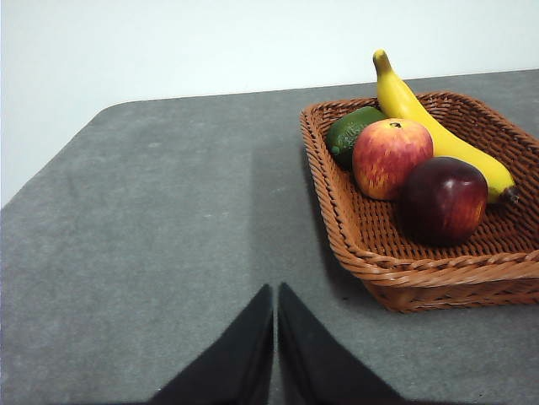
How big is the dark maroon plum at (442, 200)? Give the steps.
Real size ≈ 6.7 cm
Opposite edges: (421, 242), (462, 161)
Size in the image = √((462 − 421)² + (242 − 161)²) = 91 px
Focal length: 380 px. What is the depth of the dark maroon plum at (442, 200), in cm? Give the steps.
Distance = focal length × real size / size in the image = 380 × 6.7 / 91 = 28.0 cm
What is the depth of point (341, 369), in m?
0.075
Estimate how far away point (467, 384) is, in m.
0.215
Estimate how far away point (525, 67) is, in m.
0.729
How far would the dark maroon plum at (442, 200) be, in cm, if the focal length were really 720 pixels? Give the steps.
Distance = focal length × real size / size in the image = 720 × 6.7 / 91 = 53.0 cm
